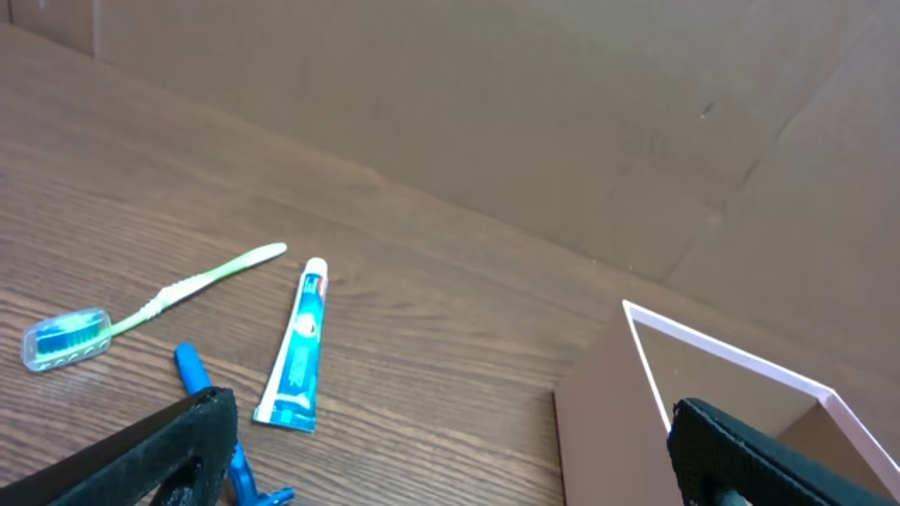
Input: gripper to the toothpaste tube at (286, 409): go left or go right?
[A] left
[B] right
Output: A
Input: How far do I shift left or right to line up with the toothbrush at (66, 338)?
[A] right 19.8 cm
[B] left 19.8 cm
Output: B
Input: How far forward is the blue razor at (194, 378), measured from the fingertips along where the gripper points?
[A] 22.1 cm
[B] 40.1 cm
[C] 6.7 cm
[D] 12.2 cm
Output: D
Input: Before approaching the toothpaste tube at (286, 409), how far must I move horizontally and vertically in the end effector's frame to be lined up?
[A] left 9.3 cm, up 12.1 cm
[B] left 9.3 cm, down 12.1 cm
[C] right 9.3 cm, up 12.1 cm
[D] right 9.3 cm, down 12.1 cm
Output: B
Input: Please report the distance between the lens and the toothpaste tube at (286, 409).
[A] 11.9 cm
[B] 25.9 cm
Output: B
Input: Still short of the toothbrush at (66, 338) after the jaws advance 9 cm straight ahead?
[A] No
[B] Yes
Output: B
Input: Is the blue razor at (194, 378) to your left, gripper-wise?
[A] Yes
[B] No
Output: A
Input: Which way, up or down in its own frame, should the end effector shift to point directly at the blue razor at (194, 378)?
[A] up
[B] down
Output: B
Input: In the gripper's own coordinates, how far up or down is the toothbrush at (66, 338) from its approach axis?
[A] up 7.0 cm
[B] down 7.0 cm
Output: B
